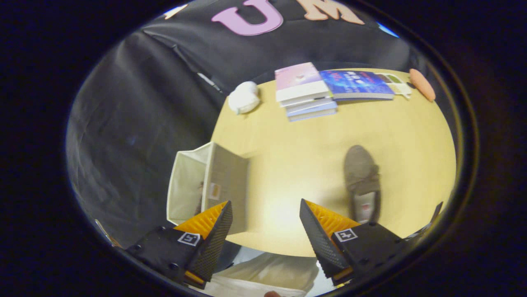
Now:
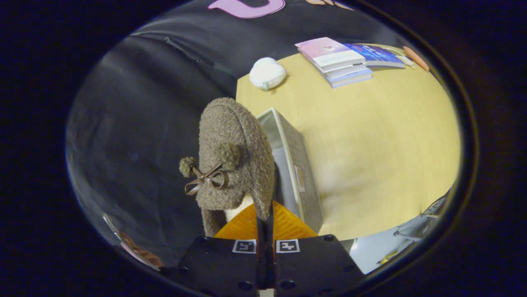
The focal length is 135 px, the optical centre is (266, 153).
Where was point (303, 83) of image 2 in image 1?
[270, 112]
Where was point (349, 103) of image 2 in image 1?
[298, 137]
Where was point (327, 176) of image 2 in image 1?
[258, 194]
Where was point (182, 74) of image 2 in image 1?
[181, 85]
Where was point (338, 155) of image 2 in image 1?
[270, 181]
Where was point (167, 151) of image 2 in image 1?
[155, 150]
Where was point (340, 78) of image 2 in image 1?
[298, 112]
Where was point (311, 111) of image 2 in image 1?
[264, 140]
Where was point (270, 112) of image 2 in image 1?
[211, 143]
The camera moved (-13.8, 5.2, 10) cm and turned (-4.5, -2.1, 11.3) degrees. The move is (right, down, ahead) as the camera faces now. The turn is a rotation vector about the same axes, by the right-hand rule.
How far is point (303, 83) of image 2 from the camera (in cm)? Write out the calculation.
In image 1: (270, 112)
Lens distortion: too large to triangulate
Depth by eye ≈ 40.5 cm
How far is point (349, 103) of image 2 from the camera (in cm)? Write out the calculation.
In image 1: (298, 137)
Lens distortion: too large to triangulate
Depth by eye ≈ 30.8 cm
